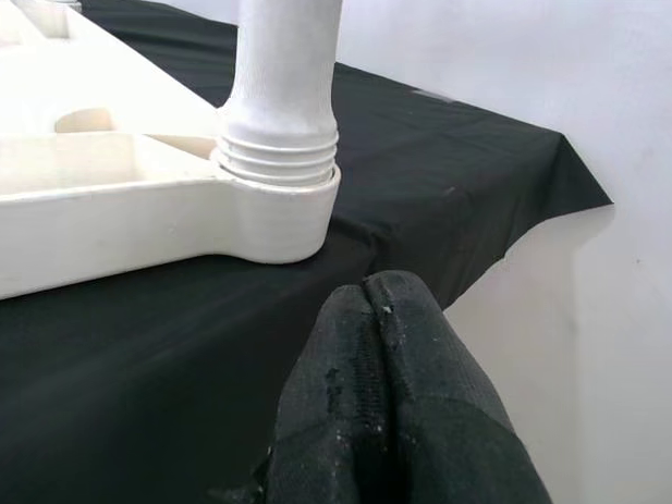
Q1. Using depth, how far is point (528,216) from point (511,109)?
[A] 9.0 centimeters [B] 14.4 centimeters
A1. B

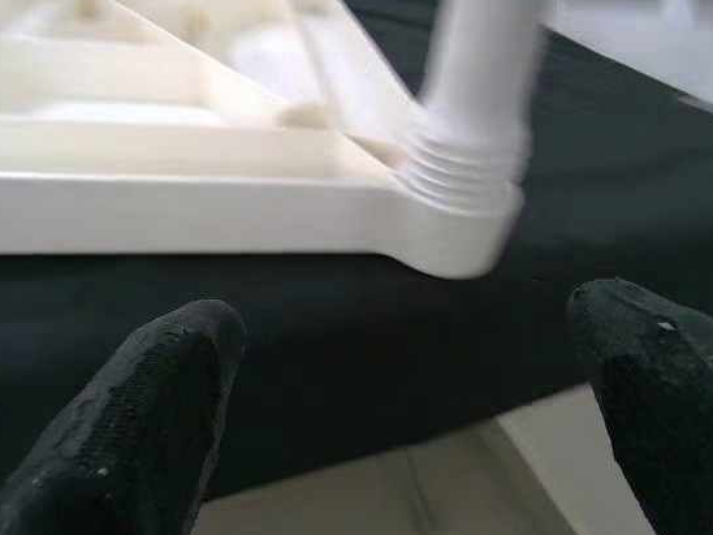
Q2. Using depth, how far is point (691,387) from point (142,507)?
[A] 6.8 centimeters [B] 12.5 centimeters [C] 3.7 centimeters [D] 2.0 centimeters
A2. A

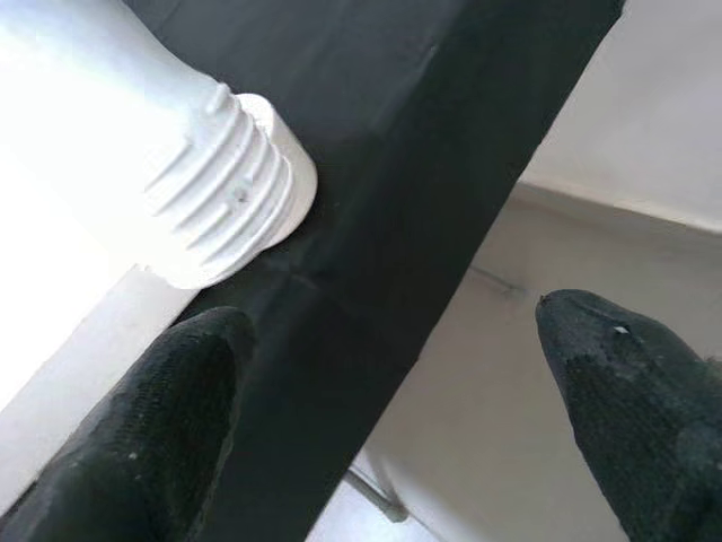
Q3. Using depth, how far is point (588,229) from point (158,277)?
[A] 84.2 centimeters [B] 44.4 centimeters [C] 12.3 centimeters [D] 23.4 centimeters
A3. A

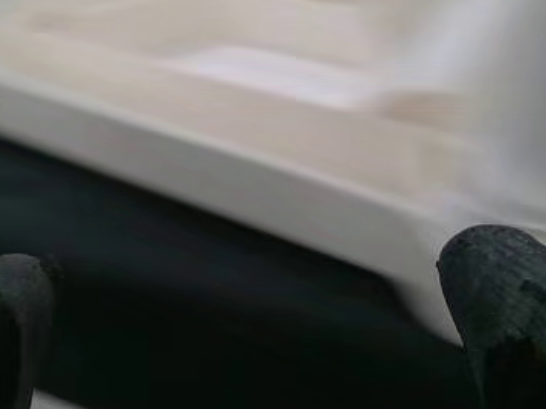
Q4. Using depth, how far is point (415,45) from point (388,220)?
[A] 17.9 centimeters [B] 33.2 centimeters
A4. A

